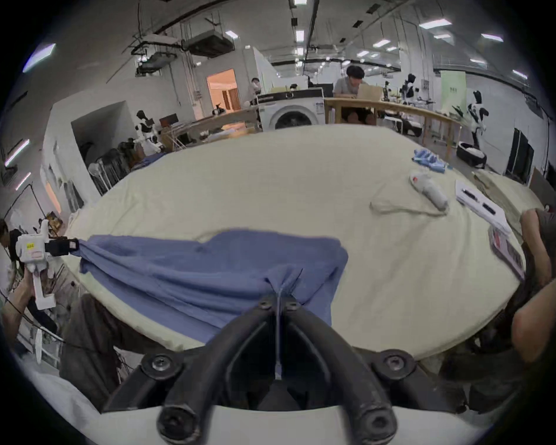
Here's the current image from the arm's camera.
[request] Hey, which is nearer the camera, the surface at [238, 193] or the surface at [268, 93]? Tell me briefly.
[reply] That's the surface at [238, 193].
[request] What margin of depth does the surface at [395, 212] have over the surface at [422, 246]? Tell me briefly.
[reply] 0.063 m more distance.
[request] camera to the surface at [346, 123] distance pls
Tell me briefly.
[reply] I'd say 1.712 m.
